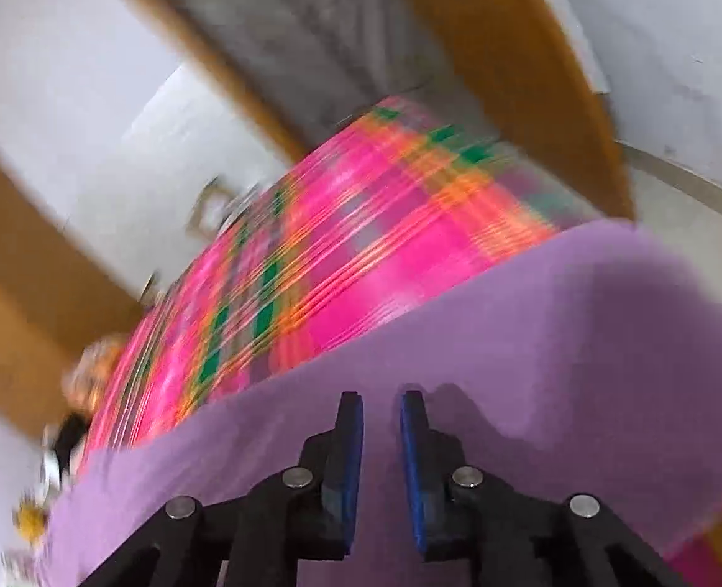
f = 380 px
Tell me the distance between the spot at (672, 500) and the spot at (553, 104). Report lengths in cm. 108.7 centimeters
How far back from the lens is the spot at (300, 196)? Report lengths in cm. 50.7 centimeters
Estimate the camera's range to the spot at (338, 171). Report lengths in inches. 18.2 inches
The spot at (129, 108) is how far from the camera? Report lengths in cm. 118.0 centimeters
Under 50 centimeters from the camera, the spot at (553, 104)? No
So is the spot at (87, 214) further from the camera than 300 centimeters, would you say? No
